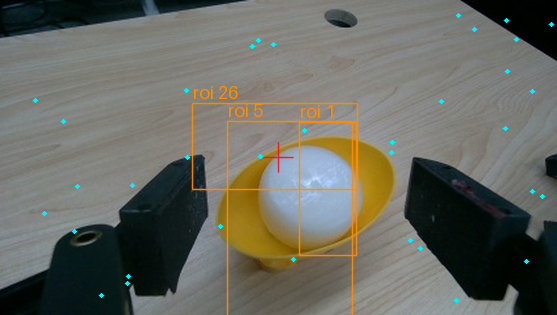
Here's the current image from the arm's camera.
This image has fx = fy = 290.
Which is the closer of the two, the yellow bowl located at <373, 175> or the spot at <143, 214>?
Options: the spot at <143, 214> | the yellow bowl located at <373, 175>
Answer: the spot at <143, 214>
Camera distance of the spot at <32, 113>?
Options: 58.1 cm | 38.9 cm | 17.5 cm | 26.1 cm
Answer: 26.1 cm
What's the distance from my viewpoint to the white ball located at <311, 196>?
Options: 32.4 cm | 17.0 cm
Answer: 17.0 cm
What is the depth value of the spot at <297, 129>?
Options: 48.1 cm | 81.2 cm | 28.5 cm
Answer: 28.5 cm
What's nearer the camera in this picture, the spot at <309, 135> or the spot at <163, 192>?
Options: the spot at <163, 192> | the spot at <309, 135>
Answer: the spot at <163, 192>
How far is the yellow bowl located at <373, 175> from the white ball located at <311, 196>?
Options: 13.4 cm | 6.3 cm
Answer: 6.3 cm
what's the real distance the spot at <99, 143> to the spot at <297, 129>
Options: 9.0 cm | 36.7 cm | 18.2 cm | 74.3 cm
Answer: 18.2 cm
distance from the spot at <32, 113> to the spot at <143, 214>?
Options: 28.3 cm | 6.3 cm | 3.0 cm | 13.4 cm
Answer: 28.3 cm
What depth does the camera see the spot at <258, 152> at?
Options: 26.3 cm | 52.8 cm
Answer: 26.3 cm
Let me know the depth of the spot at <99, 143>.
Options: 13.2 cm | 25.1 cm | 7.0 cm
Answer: 25.1 cm
